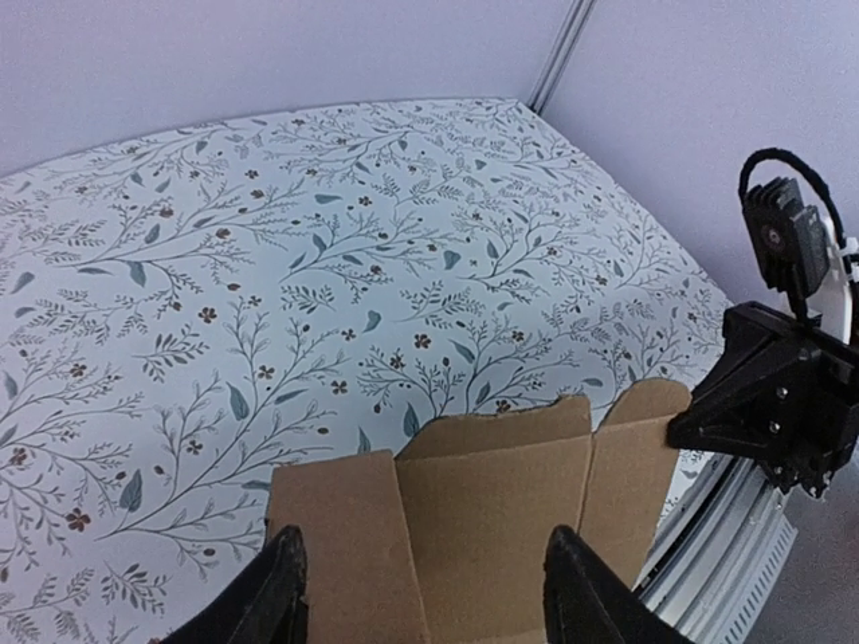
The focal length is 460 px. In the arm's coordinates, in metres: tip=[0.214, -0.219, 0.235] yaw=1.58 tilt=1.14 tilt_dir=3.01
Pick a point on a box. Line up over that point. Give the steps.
Box: at (427, 540)
Where the gripper would land: (387, 571)
Offset right in the picture ≈ 0.027 m
Offset up in the picture ≈ 0.022 m
Picture right, in the arm's axes = (cos(yaw), sin(yaw)) = (cos(1.58), sin(1.58)) = (-0.009, 1.000)
Picture up, in the arm's axes = (-sin(yaw), cos(yaw)) = (-1.000, -0.009)
Move = offset right × picture right + offset up × picture up = 0.027 × (-0.009, 1.000) + 0.022 × (-1.000, -0.009) = (-0.022, 0.027) m
New position = tip + move = (0.214, -0.219) + (-0.022, 0.027) = (0.192, -0.192) m
Length of the move = √((-0.022)² + 0.027²) = 0.035 m
Lined up to begin with (within 0.02 m)? 0.035 ≥ 0.02, so no
